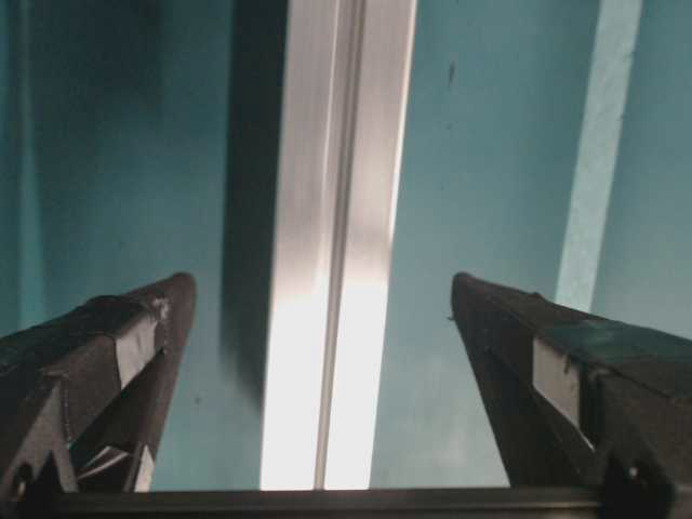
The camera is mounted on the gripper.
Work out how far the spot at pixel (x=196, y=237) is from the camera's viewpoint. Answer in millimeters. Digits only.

230

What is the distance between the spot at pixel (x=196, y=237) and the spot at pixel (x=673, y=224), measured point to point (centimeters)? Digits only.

15.7

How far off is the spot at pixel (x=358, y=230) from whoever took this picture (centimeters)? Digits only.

16.5

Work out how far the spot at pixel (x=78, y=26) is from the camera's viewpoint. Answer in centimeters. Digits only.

21.8

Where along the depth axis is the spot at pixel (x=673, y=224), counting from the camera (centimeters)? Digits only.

22.4

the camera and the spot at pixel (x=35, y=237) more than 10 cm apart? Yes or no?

yes

